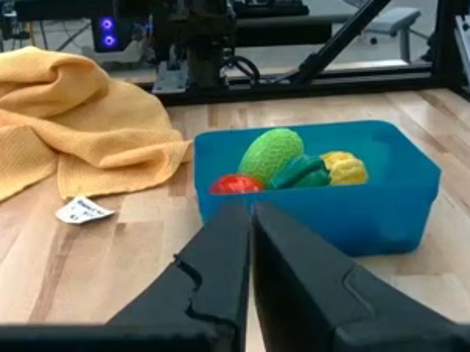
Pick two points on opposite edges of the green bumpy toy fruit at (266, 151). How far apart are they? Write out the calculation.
Real span: about 3.7 cm
Edge pixels: (256, 138), (280, 169)
Span in pixels = sqrt((280 - 256)^2 + (169 - 138)^2) = 39 px
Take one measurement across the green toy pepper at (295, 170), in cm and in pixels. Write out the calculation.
Real span: about 4.1 cm
Edge pixels: (278, 172), (326, 169)
Span in pixels = sqrt((326 - 278)^2 + (172 - 169)^2) = 48 px
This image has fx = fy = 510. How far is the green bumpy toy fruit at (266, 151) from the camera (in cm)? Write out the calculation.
Distance = focal length * real span / span in pixels = 510 * 3.7 / 39 = 48.4 cm
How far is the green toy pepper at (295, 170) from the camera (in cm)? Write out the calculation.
Distance = focal length * real span / span in pixels = 510 * 4.1 / 48 = 43.6 cm
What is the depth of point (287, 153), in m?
0.46
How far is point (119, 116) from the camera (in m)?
0.68
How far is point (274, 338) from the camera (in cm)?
8.2
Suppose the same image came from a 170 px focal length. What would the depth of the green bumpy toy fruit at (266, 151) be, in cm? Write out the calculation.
Distance = focal length * real span / span in pixels = 170 * 3.7 / 39 = 16.1 cm
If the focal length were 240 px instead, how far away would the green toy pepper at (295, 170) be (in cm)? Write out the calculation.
Distance = focal length * real span / span in pixels = 240 * 4.1 / 48 = 20.5 cm
